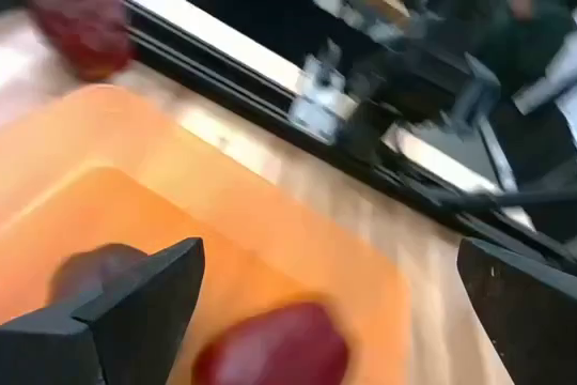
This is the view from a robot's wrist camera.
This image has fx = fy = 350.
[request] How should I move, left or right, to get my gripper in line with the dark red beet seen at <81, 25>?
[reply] left
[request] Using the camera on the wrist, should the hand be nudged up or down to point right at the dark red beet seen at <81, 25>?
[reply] up
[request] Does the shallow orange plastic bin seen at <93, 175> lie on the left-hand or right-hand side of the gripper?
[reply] left
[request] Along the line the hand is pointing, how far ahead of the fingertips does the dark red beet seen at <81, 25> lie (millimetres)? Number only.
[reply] 211
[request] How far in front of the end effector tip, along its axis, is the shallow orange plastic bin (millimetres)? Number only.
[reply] 147
